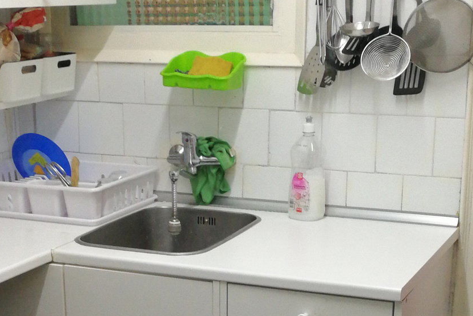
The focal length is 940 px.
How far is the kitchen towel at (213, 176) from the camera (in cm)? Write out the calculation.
Opposite edges: (217, 137), (204, 204)
Real size ≈ 18.8 cm
Apparent size = √((217 - 204)² + (204 - 137)²) = 68 px
Distance = focal length × real size / apparent size = 940 × 18.8 / 68 = 259.9 cm
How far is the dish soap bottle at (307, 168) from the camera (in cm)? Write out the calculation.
Opposite edges: (309, 115), (305, 220)
Real size ≈ 27.7 cm
Apparent size = √((309 - 305)² + (220 - 115)²) = 105 px
Distance = focal length × real size / apparent size = 940 × 27.7 / 105 = 248.0 cm
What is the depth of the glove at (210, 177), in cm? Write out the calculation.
Opposite edges: (217, 137), (205, 204)
Real size ≈ 18.7 cm
Apparent size = √((217 - 205)² + (204 - 137)²) = 68 px
Distance = focal length × real size / apparent size = 940 × 18.7 / 68 = 258.5 cm
